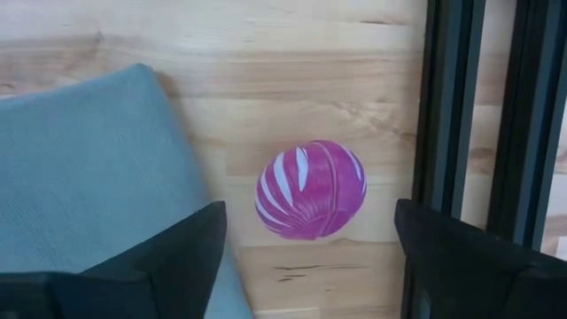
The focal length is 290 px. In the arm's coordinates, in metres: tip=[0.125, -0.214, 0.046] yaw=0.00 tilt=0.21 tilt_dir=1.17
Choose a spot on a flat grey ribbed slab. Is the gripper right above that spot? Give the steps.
Flat grey ribbed slab: at (80, 177)
Going straight down, the gripper lands at: (306, 198)
Error right in the image: about -0.104 m
Error up in the image: about 0.006 m
Image right, in the arm's axes = (cos(yaw), sin(yaw)) = (cos(0.00), sin(0.00)) = (1.000, 0.000)
Image up, in the arm's axes = (-sin(yaw), cos(yaw)) = (0.000, 1.000)
Move = error right * image right + error up * image up = -0.104 * (1.000, 0.000) + 0.006 * (0.000, 1.000) = (-0.104, 0.006) m
Target = tip + move = (0.125, -0.214) + (-0.104, 0.006) = (0.021, -0.208) m
Distance to move = sqrt((-0.104)^2 + 0.006^2) = 0.104 m
Lined up (within 0.02 m)? 0.104 >= 0.02, so no
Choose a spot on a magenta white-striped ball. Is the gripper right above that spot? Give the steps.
Magenta white-striped ball: at (312, 190)
Going straight down, the gripper lands at: (306, 198)
Error right in the image: about 0.002 m
Error up in the image: about 0.004 m
Image right, in the arm's axes = (cos(yaw), sin(yaw)) = (cos(0.00), sin(0.00)) = (1.000, 0.000)
Image up, in the arm's axes = (-sin(yaw), cos(yaw)) = (0.000, 1.000)
Move = error right * image right + error up * image up = 0.002 * (1.000, 0.000) + 0.004 * (0.000, 1.000) = (0.002, 0.004) m
Target = tip + move = (0.125, -0.214) + (0.002, 0.004) = (0.127, -0.210) m
Distance to move = sqrt(0.002^2 + 0.004^2) = 0.004 m
Lined up (within 0.02 m)? 0.004 < 0.02, so yes
